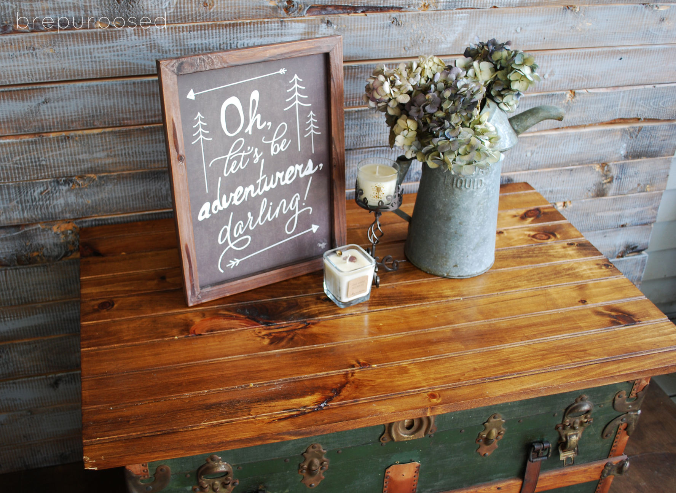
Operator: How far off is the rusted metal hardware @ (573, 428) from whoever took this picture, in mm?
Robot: Around 1122 mm
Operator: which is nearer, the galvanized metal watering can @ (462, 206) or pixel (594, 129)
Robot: The galvanized metal watering can @ (462, 206)
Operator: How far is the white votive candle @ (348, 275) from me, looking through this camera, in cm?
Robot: Around 109.7 cm
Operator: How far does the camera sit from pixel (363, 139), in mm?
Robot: Around 1348 mm
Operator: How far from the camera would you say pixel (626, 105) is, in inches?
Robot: Around 56.7 in
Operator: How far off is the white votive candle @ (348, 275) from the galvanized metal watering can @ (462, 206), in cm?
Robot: Around 19.6 cm
